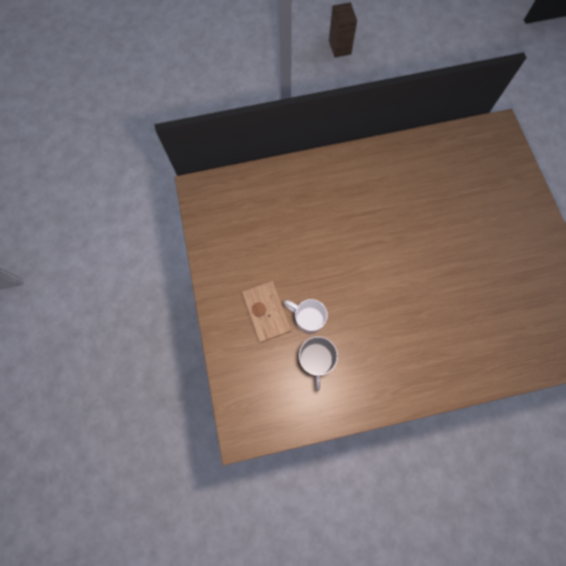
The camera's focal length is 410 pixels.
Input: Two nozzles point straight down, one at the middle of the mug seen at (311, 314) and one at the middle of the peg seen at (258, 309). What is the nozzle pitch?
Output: 0.129 metres.
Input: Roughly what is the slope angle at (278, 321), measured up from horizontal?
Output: 0°.
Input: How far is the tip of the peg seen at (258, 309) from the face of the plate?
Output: 0.006 metres.
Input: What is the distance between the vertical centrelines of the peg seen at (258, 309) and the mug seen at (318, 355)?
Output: 0.185 metres.
